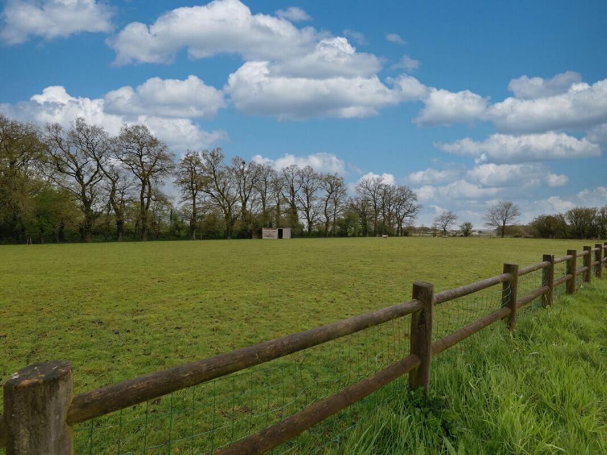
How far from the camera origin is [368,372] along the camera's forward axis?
13.4 feet

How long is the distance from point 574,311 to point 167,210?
157 ft

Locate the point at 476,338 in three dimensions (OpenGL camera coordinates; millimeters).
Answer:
(2324, -1497, -4527)

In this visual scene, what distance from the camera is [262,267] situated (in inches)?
568

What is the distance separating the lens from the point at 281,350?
2.11 meters

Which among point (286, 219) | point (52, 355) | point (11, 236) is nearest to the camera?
point (52, 355)

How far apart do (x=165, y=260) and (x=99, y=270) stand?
3.91 metres

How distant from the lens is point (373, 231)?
6581 centimetres

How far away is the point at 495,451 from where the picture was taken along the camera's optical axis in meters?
2.62

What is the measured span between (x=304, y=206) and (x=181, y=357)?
56.8m

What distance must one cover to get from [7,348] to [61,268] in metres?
10.2

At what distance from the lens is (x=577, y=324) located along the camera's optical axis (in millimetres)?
5367

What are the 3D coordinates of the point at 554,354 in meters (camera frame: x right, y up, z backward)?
(3.03, -1.54, -4.07)

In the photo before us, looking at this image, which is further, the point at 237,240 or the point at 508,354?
the point at 237,240

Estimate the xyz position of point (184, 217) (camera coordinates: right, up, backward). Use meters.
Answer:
(-16.67, 1.40, -47.28)

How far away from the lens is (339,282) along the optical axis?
1070 centimetres

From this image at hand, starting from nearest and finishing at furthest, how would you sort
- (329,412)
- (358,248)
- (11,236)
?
(329,412) → (358,248) → (11,236)

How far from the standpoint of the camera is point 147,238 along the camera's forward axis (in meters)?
46.0

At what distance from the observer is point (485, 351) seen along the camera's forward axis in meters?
4.07

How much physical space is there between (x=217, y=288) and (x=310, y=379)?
6140mm

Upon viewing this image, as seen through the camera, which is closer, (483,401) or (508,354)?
(483,401)

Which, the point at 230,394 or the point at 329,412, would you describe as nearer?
the point at 329,412

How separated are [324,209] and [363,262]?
4633cm
